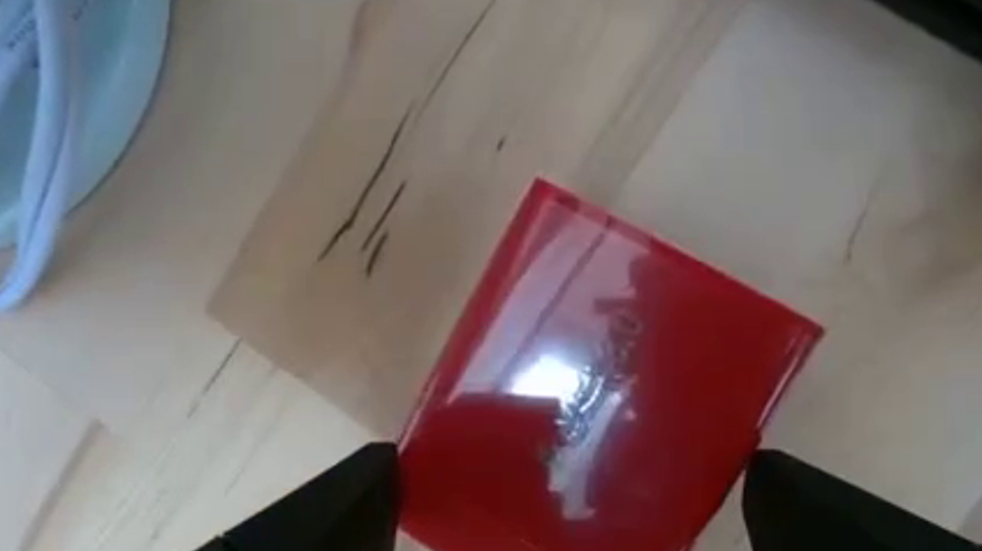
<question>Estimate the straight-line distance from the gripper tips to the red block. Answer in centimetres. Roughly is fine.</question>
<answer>1 centimeter</answer>
